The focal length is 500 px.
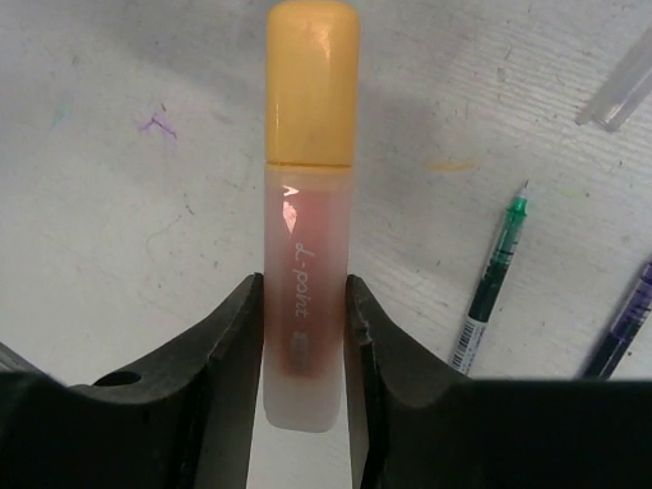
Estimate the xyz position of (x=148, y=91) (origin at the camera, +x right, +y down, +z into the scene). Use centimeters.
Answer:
(-9.8, -8.4, 27.3)

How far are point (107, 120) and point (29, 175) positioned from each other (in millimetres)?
73

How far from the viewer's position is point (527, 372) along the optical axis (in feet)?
0.754

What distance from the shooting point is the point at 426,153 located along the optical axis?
0.228 m

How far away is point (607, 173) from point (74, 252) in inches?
11.64

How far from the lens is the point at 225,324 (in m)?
0.105

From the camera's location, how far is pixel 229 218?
0.269 metres

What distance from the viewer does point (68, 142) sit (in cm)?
29.8

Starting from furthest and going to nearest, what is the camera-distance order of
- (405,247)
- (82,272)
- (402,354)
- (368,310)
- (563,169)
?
(82,272), (405,247), (563,169), (368,310), (402,354)

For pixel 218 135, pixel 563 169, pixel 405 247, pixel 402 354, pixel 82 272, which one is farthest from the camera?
pixel 82 272

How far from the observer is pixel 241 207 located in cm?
26.5

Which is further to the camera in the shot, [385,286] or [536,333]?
[385,286]

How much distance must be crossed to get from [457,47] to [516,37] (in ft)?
0.080

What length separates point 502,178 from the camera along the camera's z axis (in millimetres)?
219

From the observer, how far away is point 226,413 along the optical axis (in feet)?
0.284

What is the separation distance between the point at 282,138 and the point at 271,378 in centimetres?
6.8

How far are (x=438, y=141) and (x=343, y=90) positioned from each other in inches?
4.55

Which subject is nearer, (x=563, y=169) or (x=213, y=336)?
(x=213, y=336)

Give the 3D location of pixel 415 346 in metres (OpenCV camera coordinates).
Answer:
(0.017, 0.019, 0.094)

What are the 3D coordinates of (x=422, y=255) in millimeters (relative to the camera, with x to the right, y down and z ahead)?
(46, 5, 237)

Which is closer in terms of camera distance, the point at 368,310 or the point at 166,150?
the point at 368,310

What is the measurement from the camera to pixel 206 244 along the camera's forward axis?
277mm
